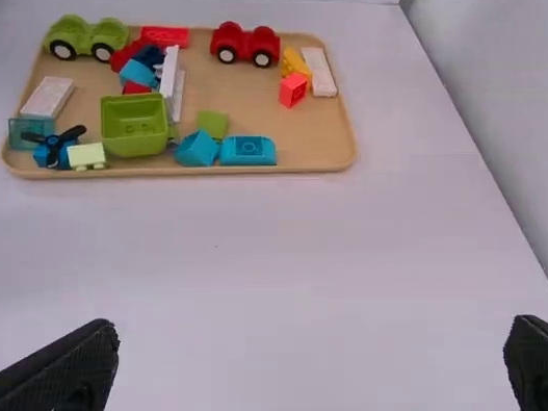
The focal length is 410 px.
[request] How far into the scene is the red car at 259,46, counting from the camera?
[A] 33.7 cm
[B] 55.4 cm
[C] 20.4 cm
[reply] [B] 55.4 cm
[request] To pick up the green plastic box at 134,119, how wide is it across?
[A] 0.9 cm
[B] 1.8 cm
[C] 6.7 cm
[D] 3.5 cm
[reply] [C] 6.7 cm
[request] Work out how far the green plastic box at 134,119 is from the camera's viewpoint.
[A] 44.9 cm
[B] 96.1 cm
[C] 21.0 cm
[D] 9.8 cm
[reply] [A] 44.9 cm
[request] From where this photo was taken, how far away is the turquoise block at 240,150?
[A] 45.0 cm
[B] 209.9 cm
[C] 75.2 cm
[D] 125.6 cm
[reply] [A] 45.0 cm
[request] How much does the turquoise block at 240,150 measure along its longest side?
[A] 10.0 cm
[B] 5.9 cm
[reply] [B] 5.9 cm
